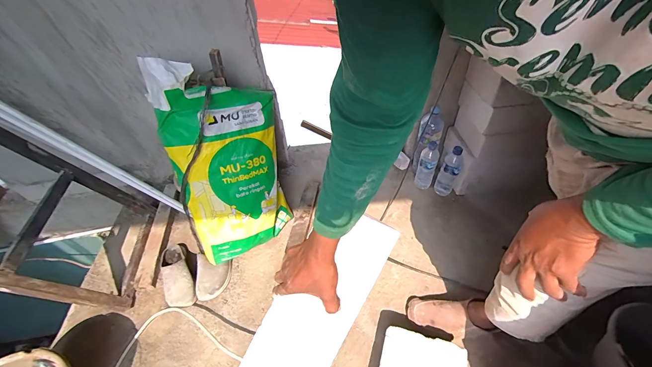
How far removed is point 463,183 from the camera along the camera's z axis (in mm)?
1132

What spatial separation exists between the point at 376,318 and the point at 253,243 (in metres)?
0.48

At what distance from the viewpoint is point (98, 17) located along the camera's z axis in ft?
2.63

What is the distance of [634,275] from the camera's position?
36.2 centimetres

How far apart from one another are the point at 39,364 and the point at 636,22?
1.15 meters

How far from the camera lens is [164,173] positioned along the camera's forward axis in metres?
1.37

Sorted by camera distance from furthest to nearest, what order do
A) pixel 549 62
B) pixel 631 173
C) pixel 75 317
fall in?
pixel 75 317 > pixel 631 173 > pixel 549 62

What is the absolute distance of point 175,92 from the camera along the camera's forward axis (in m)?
0.76

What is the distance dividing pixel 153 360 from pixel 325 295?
713mm

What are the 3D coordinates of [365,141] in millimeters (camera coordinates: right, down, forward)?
(53, -57, 395)

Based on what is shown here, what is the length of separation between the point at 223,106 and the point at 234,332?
683 millimetres

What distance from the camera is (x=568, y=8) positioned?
17.3 cm

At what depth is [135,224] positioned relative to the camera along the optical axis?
46.25 inches

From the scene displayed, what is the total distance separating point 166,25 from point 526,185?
1.34m

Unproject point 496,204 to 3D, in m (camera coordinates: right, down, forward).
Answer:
(0.663, 0.082, 1.131)

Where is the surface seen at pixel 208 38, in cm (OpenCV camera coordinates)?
(-33.9, -41.9, 84.3)

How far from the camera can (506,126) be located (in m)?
0.93

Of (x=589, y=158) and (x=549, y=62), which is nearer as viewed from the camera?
(x=549, y=62)

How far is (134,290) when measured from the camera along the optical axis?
0.99 metres

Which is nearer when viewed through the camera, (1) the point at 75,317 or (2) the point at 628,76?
(2) the point at 628,76

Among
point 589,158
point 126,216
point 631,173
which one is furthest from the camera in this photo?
point 126,216

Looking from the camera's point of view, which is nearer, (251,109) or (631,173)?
(631,173)

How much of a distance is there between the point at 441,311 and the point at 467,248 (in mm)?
310
